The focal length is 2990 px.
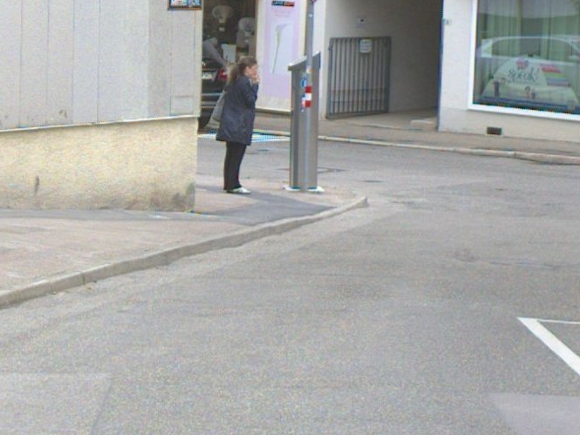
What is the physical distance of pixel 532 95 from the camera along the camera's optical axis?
5065 cm

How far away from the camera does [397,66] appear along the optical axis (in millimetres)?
53996

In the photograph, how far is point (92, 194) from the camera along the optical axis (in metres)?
28.6

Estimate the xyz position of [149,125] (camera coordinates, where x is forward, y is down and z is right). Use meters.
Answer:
(29.18, -0.90, -1.37)

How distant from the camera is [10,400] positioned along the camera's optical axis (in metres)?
14.5

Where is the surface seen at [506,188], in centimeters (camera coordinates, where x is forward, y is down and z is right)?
(4169, -40, 300)

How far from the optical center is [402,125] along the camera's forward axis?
5246cm

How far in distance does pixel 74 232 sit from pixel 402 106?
2876 centimetres

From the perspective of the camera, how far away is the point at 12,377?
1561cm

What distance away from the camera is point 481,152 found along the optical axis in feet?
160

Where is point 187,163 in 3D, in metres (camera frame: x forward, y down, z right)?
(29.94, -0.54, -1.02)

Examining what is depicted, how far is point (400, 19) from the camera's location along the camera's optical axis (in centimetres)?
5388

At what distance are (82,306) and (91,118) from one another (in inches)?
336

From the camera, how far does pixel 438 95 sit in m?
55.1

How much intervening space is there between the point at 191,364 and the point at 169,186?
13421 mm

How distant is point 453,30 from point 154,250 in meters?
31.3
